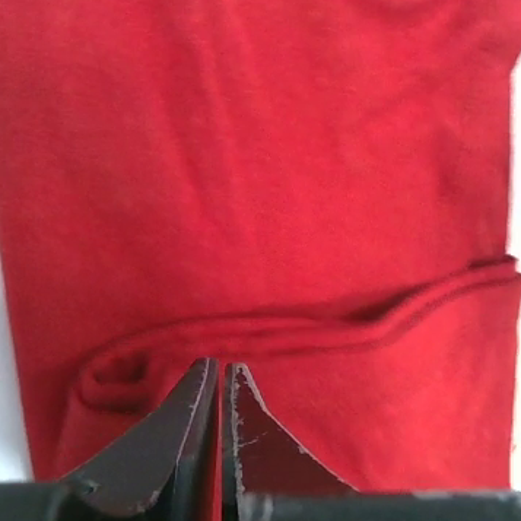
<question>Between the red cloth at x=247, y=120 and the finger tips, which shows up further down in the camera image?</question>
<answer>the finger tips</answer>
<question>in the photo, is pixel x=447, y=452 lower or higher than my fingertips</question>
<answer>lower</answer>
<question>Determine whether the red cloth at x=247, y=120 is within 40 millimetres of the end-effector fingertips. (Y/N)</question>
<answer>N</answer>
